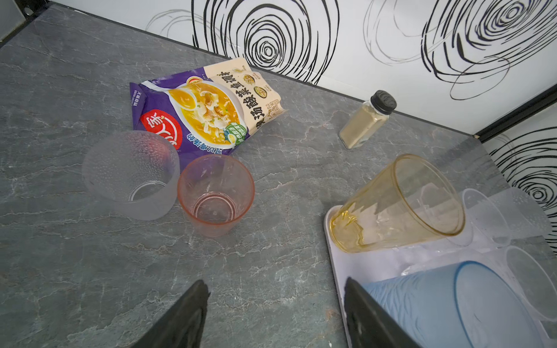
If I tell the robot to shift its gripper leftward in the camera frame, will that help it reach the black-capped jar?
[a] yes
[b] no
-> b
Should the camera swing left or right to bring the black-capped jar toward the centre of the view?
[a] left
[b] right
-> b
